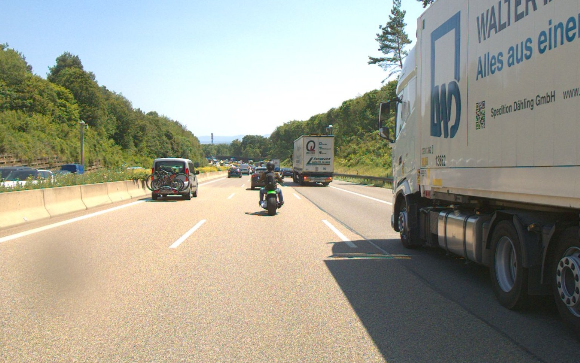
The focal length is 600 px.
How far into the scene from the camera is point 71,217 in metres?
17.5

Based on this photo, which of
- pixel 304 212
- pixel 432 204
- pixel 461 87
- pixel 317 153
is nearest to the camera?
pixel 461 87

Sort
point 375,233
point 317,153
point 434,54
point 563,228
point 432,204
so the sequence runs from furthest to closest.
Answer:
point 317,153 → point 375,233 → point 432,204 → point 434,54 → point 563,228

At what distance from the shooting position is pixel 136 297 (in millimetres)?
6825

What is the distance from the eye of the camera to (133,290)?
7.29 m

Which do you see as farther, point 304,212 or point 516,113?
point 304,212

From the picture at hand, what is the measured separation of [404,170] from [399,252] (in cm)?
188

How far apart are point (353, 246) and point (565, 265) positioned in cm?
613

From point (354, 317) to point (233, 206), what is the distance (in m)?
16.5

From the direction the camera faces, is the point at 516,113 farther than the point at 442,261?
No

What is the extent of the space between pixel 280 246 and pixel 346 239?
1.77m

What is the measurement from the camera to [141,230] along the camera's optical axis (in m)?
13.9

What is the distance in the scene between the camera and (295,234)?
13454 mm

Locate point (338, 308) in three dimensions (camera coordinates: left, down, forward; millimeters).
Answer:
(-512, 1272, 6408)

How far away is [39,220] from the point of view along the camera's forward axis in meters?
16.2

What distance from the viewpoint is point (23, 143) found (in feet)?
242

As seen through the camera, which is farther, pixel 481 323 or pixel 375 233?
pixel 375 233

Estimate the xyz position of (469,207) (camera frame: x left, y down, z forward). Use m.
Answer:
(-2.85, 0.40, 9.64)

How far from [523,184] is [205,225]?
33.1ft

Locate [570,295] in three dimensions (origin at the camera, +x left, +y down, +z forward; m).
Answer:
(-2.54, 0.98, 5.55)

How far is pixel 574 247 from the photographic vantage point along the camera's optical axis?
5572mm

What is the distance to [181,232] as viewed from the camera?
538 inches

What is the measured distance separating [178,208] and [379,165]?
55.8 meters
